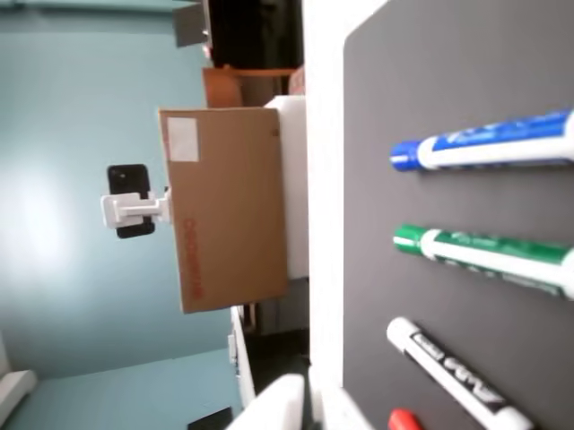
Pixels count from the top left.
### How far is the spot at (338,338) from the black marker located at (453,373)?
About 18 centimeters

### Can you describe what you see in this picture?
Several markers lie on a dark grey surface with a white edge, with a cardboard box, a phone on a white holder and pale blue walls in the background.

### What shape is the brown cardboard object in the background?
It is a rectangular box shape.

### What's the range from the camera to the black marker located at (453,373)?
About 15 centimeters

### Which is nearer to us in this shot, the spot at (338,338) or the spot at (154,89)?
The spot at (338,338)

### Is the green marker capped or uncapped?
The green marker is capped.

